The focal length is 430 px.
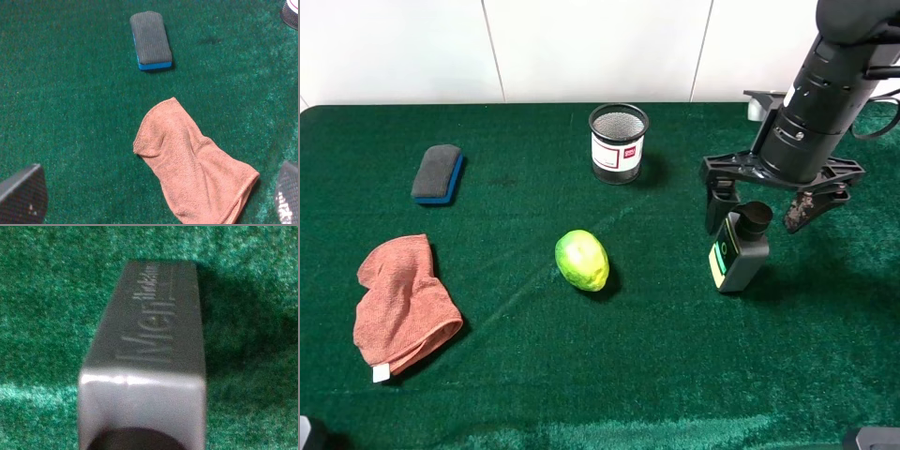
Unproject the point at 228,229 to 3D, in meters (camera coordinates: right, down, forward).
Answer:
(0.034, -0.047, 0.191)

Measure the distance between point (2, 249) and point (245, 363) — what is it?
12.9 centimetres

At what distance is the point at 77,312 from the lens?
0.212 metres

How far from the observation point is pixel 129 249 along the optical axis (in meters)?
0.197

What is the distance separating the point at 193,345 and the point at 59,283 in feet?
0.345

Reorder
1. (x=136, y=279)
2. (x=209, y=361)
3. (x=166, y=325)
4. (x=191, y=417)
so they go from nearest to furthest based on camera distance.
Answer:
1. (x=191, y=417)
2. (x=166, y=325)
3. (x=136, y=279)
4. (x=209, y=361)

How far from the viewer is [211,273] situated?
19.9cm

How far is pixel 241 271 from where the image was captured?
198 mm

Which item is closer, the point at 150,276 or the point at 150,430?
the point at 150,430

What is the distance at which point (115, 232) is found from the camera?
194mm

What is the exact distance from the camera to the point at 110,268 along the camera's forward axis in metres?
0.201

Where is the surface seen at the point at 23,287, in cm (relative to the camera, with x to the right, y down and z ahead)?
(-6.1, -2.4, 20.8)

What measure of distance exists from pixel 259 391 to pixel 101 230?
0.112m

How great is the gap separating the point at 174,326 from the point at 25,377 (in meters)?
0.126

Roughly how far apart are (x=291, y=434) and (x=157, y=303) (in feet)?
0.430

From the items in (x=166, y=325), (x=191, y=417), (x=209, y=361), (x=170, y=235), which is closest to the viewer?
(x=191, y=417)

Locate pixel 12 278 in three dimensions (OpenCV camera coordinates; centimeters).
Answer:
(-6.6, -2.9, 20.7)

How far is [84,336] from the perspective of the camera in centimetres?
21.7

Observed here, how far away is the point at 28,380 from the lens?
231 mm

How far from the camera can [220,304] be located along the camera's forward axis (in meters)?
0.205

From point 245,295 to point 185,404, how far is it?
0.106 m

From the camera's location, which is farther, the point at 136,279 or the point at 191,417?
the point at 136,279

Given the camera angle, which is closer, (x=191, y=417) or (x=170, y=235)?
(x=191, y=417)
